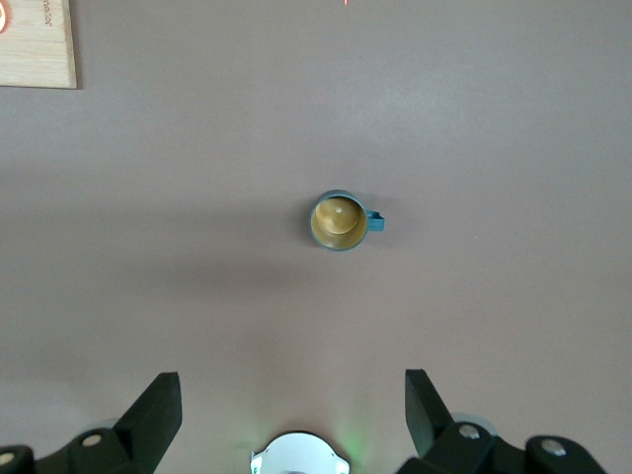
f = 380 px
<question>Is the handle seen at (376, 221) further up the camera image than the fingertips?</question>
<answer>yes</answer>
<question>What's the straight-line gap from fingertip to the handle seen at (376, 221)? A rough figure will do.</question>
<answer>roughly 17 inches</answer>
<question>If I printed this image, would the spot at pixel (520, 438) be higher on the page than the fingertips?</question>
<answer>no</answer>
